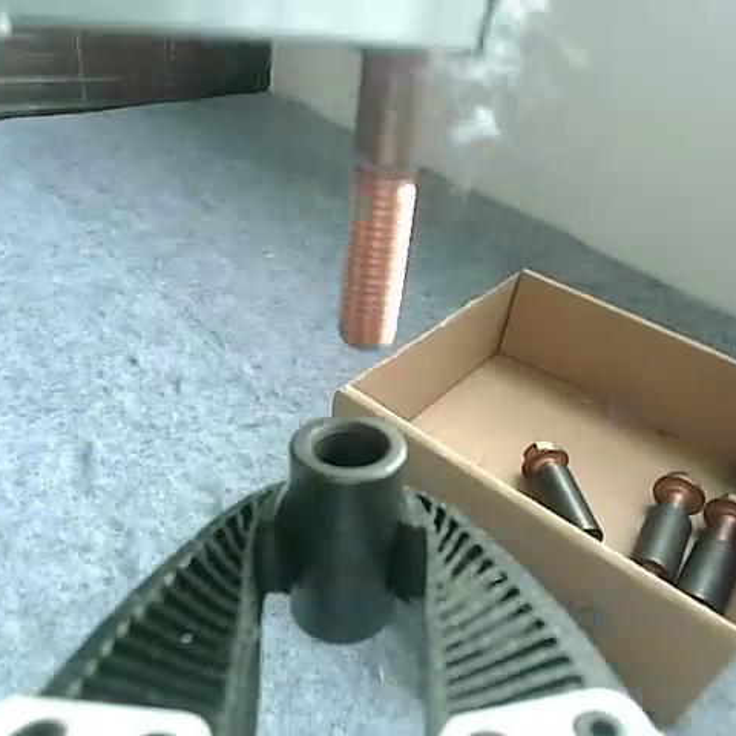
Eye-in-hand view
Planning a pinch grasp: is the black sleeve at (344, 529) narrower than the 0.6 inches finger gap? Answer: no
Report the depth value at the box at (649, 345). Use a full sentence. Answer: Along the camera's viewing axis, the box at (649, 345) is 13.0 inches out.
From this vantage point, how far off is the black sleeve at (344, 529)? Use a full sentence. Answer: Relative to the camera, the black sleeve at (344, 529) sits at a depth of 4.2 inches.
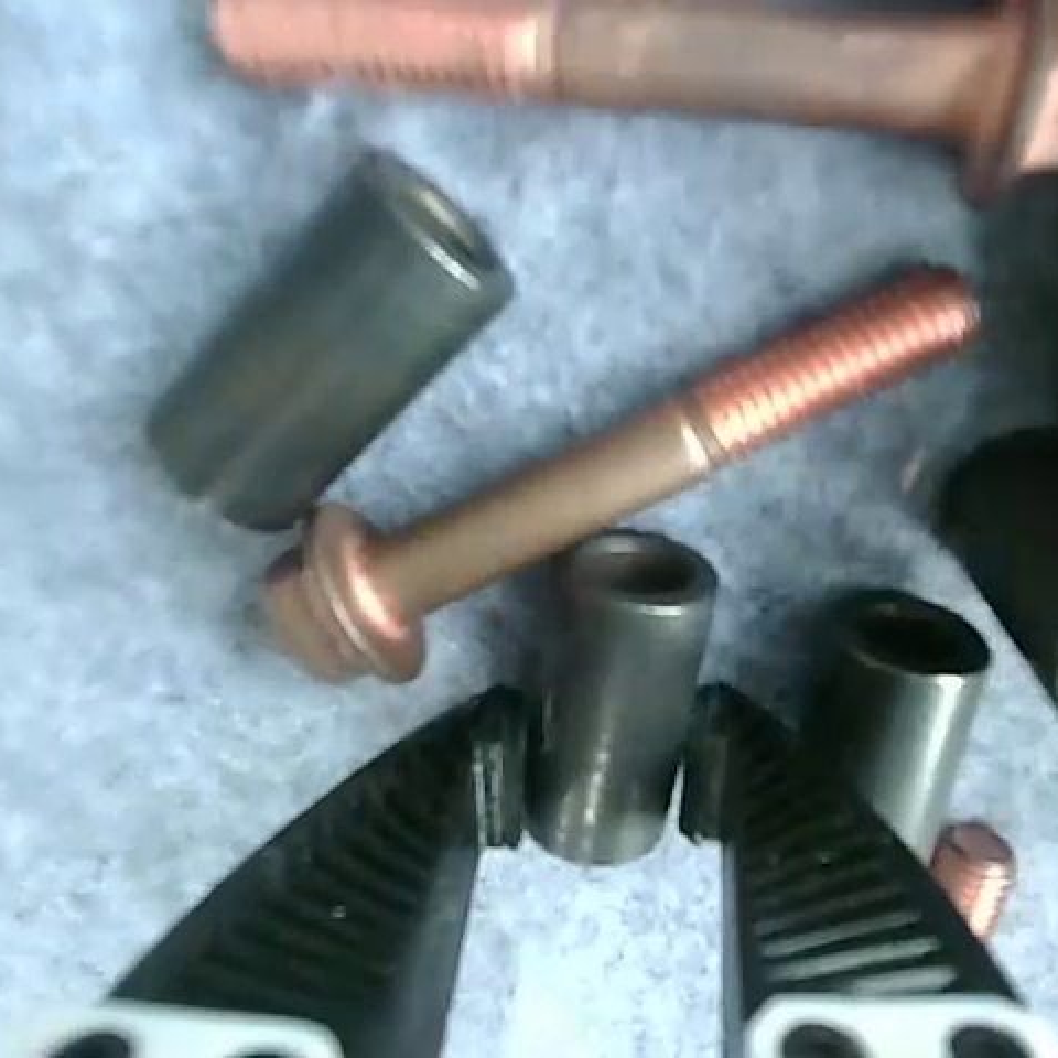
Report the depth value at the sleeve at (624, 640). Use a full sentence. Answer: Along the camera's viewing axis, the sleeve at (624, 640) is 3.8 inches out.
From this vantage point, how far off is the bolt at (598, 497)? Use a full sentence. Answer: Relative to the camera, the bolt at (598, 497) sits at a depth of 3.8 inches.
